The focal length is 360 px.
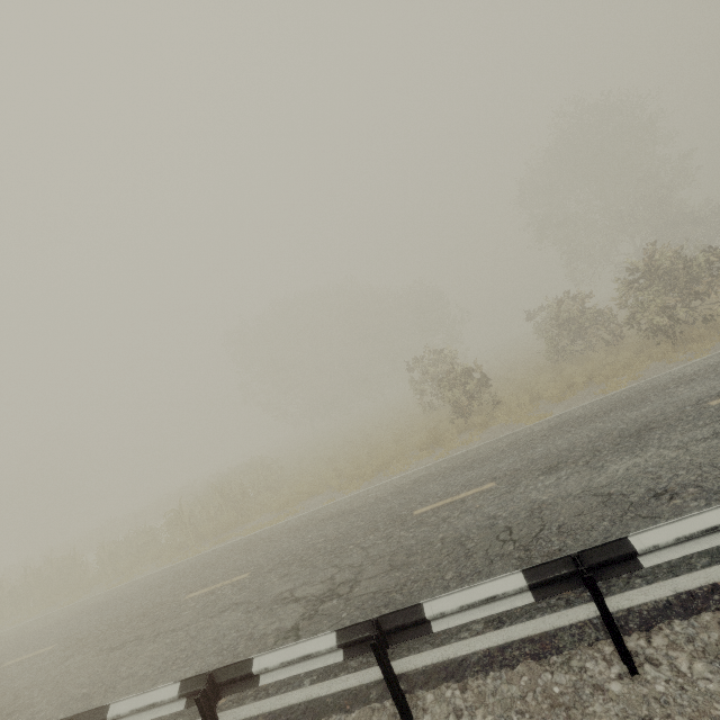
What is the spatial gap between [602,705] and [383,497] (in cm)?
680

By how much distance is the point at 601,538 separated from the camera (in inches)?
176

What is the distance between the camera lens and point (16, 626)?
13.8 meters

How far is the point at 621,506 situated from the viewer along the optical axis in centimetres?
487

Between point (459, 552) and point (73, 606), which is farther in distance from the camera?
point (73, 606)

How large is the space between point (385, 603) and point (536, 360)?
20466 mm

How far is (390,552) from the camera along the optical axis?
20.8 feet

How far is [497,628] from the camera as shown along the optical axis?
3.89 m

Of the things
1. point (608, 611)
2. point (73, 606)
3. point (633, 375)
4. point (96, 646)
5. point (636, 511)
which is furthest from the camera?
point (73, 606)

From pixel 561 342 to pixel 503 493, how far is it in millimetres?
13363

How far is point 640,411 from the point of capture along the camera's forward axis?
25.1 feet

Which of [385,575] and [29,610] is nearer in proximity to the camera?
[385,575]

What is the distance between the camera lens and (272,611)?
20.2 feet

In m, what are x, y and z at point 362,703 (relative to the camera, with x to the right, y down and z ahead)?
(0.03, 3.65, 3.82)

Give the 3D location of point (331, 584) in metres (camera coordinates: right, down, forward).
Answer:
(-0.49, 3.85, 6.18)

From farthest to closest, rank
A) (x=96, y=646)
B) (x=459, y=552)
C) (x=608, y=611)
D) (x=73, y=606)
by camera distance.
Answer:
1. (x=73, y=606)
2. (x=96, y=646)
3. (x=459, y=552)
4. (x=608, y=611)

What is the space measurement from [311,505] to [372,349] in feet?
112

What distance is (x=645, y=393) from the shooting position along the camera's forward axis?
872cm

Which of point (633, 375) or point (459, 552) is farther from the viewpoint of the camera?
point (633, 375)
